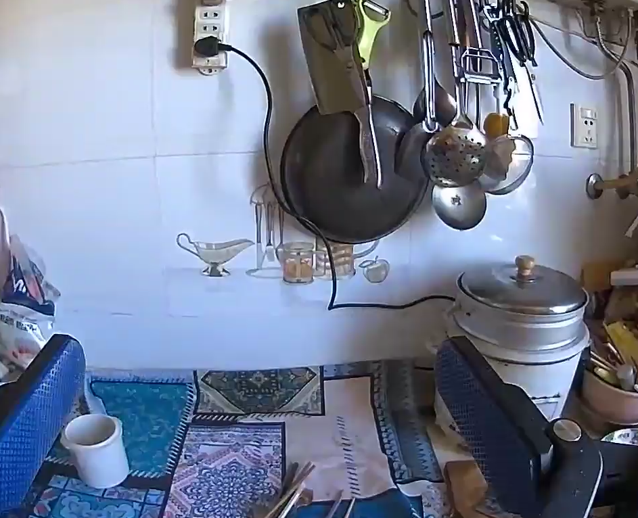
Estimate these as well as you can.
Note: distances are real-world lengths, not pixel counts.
how far is it pixel [266, 412] to pixel [206, 318]
Roughly is fine. Answer in a sentence. It comes to 0.21 meters.
how far is it pixel [116, 389] to pixel [604, 261]
Roughly is fine. Answer in a sentence. It comes to 1.08 meters.
how far is it pixel [540, 270] to pixel [203, 50]
Roughly is fine. Answer in a sentence. It comes to 0.66 meters.
